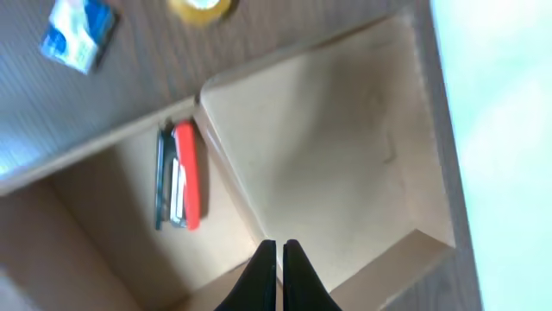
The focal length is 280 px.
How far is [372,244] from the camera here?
25.1 cm

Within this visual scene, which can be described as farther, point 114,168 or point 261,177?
point 114,168

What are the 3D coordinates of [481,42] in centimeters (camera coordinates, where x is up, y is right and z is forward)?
(13.2, 23.8, 32.4)

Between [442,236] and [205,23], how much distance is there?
284 mm

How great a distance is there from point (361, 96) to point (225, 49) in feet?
0.449

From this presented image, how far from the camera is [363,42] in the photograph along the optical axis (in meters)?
0.203

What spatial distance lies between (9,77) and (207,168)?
6.60 inches

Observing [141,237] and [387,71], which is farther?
[141,237]

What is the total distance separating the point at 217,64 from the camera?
0.873 feet

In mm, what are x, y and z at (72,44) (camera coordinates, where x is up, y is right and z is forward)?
(84, -156, 210)

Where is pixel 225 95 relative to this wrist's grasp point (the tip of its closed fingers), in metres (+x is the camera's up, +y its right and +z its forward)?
(0.072, -0.032, 0.081)

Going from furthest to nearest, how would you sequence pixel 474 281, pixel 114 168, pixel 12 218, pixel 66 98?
pixel 474 281 > pixel 114 168 > pixel 66 98 > pixel 12 218

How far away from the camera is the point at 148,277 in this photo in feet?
0.917

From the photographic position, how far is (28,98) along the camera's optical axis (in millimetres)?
218

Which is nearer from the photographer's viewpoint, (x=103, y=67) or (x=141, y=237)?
(x=103, y=67)

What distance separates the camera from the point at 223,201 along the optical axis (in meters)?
0.294

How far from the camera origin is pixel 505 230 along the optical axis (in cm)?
41.3

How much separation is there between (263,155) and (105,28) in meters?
0.164

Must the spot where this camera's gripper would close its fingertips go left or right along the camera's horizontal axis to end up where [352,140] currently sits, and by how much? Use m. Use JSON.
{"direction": "right", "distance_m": 0.059}

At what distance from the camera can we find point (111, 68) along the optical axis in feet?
0.771

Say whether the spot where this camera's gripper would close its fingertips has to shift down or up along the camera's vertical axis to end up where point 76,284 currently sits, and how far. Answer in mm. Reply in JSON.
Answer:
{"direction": "down", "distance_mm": 59}

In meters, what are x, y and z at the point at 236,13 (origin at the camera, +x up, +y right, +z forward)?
(0.134, -0.039, 0.264)

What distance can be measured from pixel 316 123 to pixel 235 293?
0.520 ft

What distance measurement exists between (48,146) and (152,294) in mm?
170

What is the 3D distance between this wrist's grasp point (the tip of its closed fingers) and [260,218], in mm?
109

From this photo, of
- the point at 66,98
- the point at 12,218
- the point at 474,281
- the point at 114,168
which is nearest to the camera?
the point at 12,218

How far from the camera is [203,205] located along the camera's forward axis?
11.27 inches
